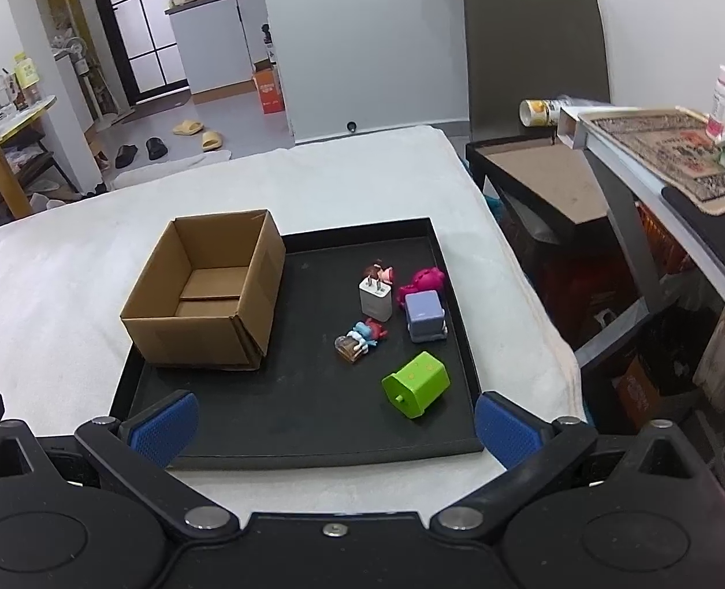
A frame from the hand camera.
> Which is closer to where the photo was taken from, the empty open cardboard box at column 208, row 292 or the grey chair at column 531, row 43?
empty open cardboard box
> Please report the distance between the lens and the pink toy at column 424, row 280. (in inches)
20.4
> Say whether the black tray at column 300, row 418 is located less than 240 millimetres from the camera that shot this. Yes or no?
no
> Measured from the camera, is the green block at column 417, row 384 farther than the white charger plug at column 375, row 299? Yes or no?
no
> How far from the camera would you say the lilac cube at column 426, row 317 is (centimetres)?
47.0
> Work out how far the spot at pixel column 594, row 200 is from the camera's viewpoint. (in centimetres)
69.3
